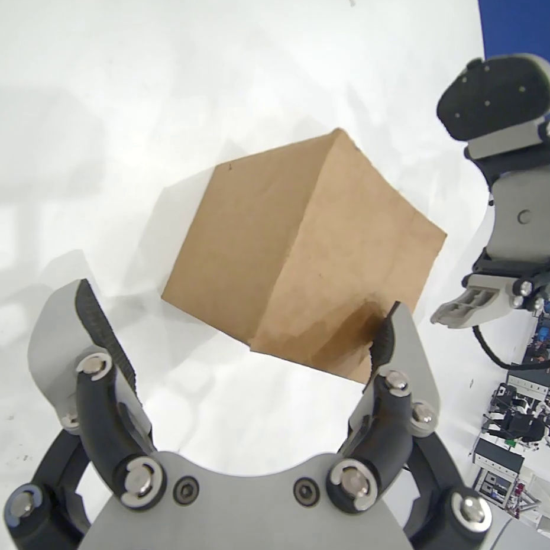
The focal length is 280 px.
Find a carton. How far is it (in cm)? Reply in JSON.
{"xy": [303, 252], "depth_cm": 9.4}
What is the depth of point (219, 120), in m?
0.150
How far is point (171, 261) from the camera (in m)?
0.151
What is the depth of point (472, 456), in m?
5.179
